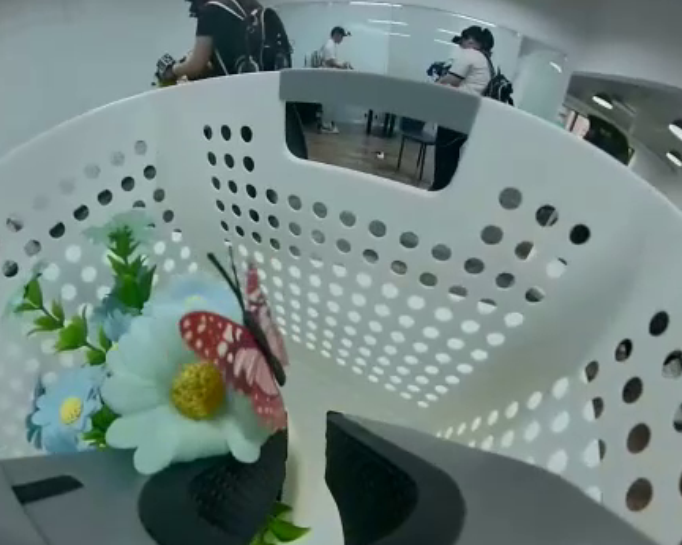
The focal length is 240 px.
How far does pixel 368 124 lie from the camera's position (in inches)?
165.93

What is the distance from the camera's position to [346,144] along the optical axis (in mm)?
3391

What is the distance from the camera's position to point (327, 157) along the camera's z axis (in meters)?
2.90

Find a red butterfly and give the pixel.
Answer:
(221, 342)

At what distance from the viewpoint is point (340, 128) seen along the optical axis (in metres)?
4.07

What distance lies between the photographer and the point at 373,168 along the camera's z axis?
9.056ft
